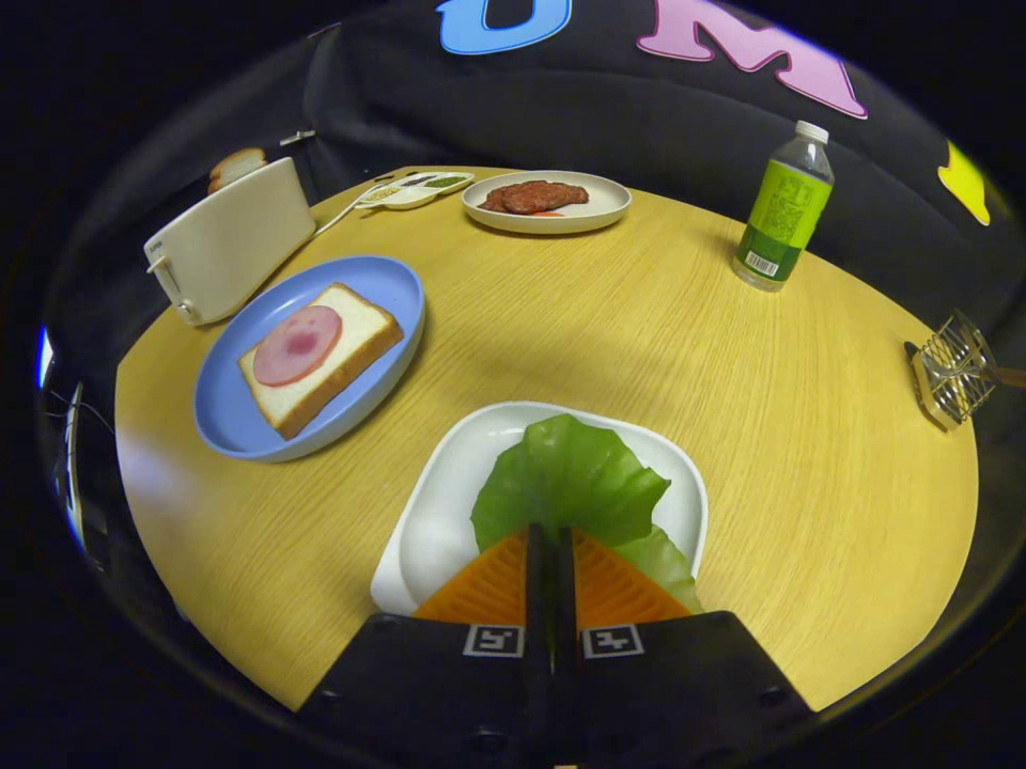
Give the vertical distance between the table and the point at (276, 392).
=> Roughly 2.1 cm.
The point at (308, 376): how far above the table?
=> Roughly 2.1 cm.
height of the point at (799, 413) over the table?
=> Roughly 0.0 cm.
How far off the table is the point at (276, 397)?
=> Roughly 2.1 cm.
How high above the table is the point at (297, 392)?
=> Roughly 2.1 cm.
